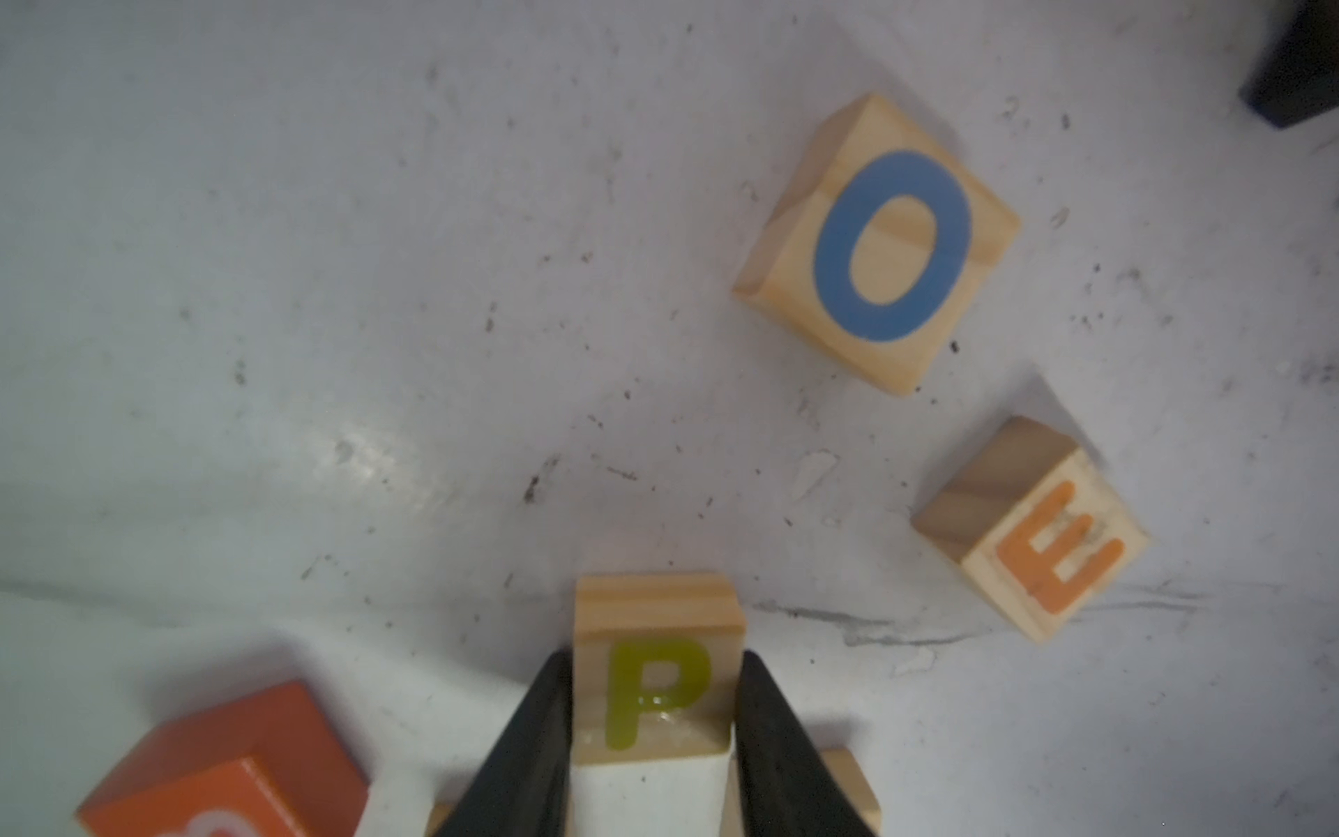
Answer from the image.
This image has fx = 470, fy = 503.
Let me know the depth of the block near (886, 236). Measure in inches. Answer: 2.6
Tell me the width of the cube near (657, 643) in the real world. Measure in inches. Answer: 1.2
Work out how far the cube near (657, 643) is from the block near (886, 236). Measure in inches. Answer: 2.8
